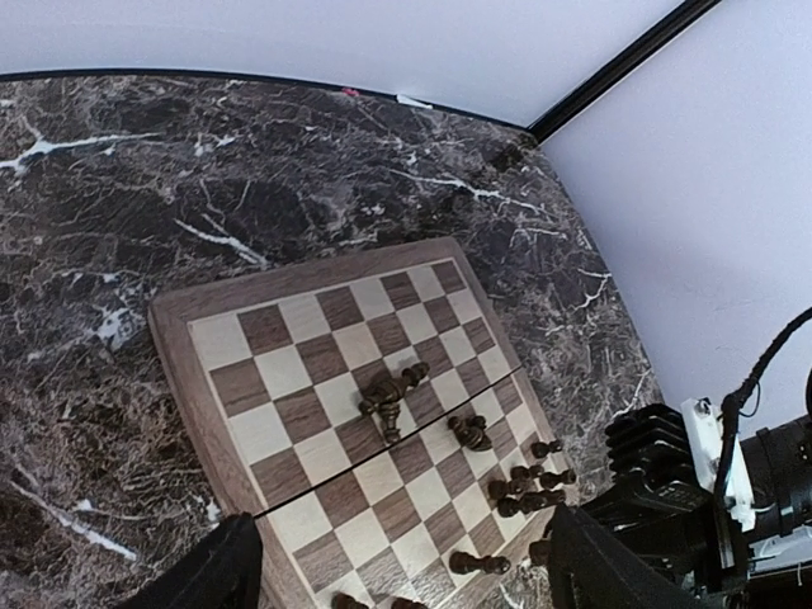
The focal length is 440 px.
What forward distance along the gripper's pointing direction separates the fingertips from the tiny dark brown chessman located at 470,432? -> around 18.8 cm
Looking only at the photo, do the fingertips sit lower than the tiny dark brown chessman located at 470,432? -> yes
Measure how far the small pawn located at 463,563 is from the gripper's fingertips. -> around 21.9 cm
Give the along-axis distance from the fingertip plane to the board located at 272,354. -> around 17.0 cm
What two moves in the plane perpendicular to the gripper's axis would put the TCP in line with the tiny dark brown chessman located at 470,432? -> 5.3 cm right / 12.7 cm down
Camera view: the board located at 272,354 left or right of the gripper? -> left
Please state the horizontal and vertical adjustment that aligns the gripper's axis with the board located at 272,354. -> 8.1 cm left / 5.0 cm down
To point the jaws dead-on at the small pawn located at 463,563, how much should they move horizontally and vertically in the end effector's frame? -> 4.5 cm right / 18.5 cm down
